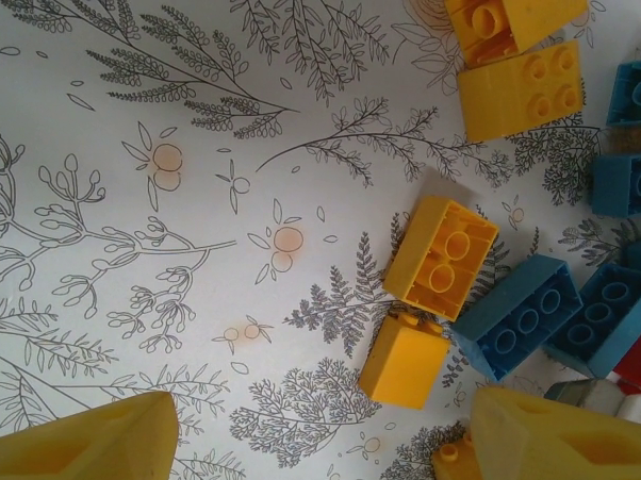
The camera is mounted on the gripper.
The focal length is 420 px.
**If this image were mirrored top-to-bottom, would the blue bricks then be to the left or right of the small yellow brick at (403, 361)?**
Right.

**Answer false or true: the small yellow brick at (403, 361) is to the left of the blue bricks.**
True.

